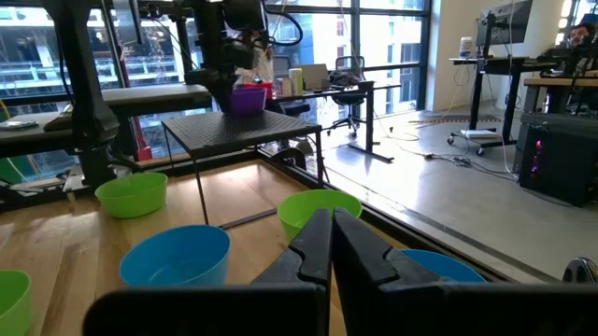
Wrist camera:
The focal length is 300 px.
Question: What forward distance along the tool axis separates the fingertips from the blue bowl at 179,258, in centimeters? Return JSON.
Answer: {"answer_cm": 23}

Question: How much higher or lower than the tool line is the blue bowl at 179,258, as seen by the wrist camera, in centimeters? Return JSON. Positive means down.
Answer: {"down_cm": 19}

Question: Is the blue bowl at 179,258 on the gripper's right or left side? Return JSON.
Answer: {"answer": "left"}

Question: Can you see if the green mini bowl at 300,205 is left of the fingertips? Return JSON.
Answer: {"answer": true}

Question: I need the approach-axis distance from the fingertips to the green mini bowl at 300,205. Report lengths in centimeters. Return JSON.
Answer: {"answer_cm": 33}

